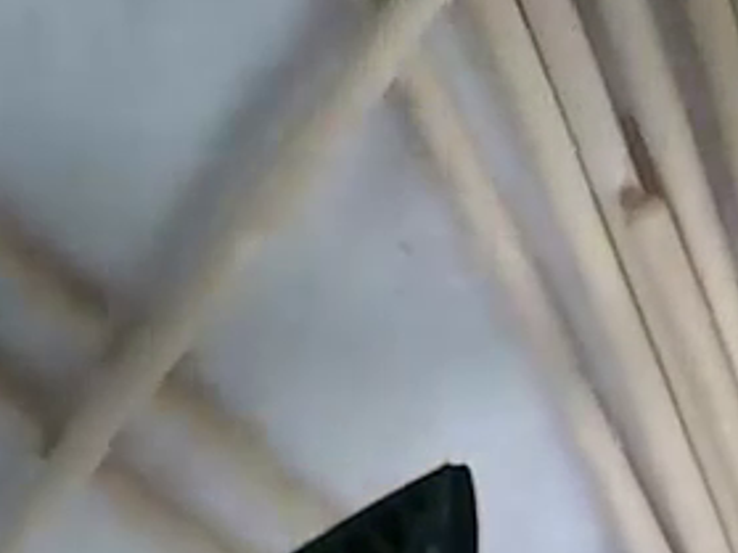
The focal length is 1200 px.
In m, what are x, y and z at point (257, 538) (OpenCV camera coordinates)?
(-0.015, 0.036, 0.166)

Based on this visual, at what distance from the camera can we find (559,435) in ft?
0.514

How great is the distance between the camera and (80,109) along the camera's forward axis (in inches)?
6.06

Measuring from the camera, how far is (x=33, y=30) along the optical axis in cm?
15.2

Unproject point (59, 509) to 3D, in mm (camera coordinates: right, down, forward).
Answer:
(-42, 32, 169)

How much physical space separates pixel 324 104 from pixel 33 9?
0.118 ft

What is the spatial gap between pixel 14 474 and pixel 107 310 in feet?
0.090

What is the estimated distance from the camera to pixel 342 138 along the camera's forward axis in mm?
150

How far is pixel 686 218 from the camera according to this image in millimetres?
146

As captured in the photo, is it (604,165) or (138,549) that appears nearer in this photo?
(604,165)

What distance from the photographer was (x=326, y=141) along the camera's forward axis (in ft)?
0.493

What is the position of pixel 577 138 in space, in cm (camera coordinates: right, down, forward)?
(2.5, -1.7, 14.5)

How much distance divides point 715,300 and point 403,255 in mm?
40

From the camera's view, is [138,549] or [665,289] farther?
[138,549]

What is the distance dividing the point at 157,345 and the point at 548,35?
64 millimetres

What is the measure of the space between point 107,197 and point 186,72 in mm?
19

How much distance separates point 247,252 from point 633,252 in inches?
1.92

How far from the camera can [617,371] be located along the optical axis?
0.152m

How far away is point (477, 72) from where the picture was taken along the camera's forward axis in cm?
14.4

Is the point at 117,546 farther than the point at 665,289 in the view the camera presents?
Yes

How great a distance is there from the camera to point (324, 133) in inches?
5.90
